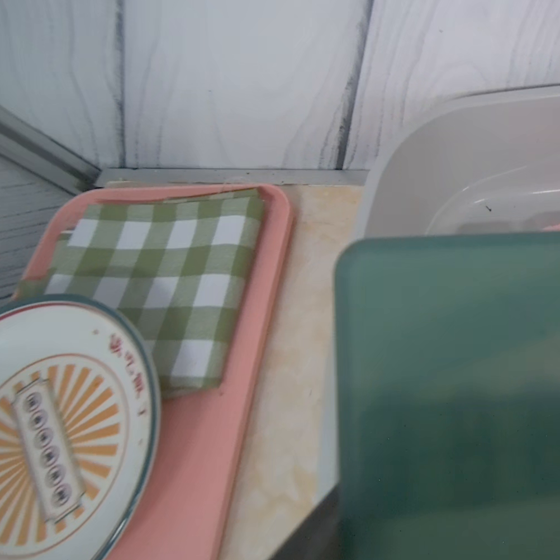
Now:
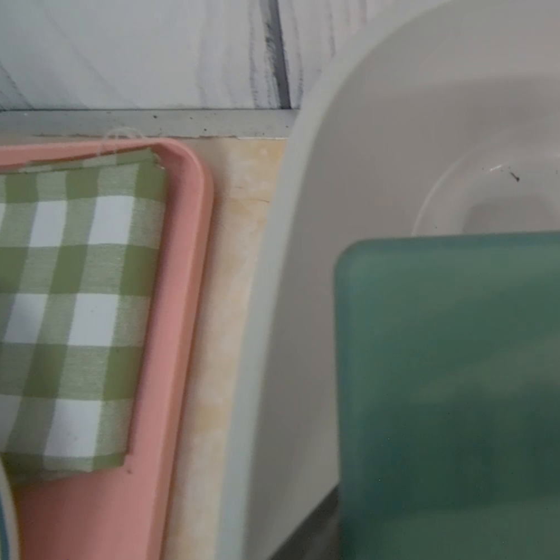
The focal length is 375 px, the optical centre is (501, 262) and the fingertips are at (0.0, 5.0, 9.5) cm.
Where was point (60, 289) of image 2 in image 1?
[188, 273]
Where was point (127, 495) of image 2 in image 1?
[219, 409]
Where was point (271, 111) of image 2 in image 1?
[329, 171]
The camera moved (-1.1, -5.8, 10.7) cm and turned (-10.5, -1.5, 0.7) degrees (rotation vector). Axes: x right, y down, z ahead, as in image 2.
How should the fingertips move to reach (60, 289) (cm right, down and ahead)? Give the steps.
In image 1: (188, 273)
Lens distortion: small
Without the rotation = (188, 273) rotated by (10.5, 1.5, -0.7) degrees = (201, 208)
Parallax in x = 201 − 60 = 141 px
Pixels from centre = 201 − 501 = -300 px
Depth = (focal length × move right − pixels from centre × move ahead) / parallax = (375 × (-1.1) − (-300) × 10.7) / 141 = (-412.5 − (-3210)) / 141 = 2797.5 / 141 = 19.8 cm
Right of the camera ≈ -23.4 cm
Down from the camera ≈ 1.2 cm
From the fingertips = (right, down, depth) − fingertips = (-23.4, 1.2, 19.8) − (0.0, 5.0, 9.5) = (-23.4, -3.8, 10.3) cm
If I closed now, would that point be between the fingertips? no
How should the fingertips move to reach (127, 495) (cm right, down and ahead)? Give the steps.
In image 1: (219, 409)
Lens distortion: small
Without the rotation = (219, 409) rotated by (10.5, 1.5, -0.7) degrees = (249, 335)
Parallax in y = 335 − 495 = -160 px
Pixels from centre = 335 − 262 = 73 px
Depth = (focal length × move down − pixels from centre × move ahead) / parallax = (375 × (-5.8) − 73 × 10.7) / (-160) = (-2175 − 781.1) / (-160) = -2956.1 / (-160) = 18.5 cm
Right of the camera ≈ -18.6 cm
Down from the camera ≈ 10.7 cm
From the fingertips = (right, down, depth) − fingertips = (-18.6, 10.7, 18.5) − (0.0, 5.0, 9.5) = (-18.6, 5.7, 9.0) cm
If I closed now, would that point be between the fingertips? no
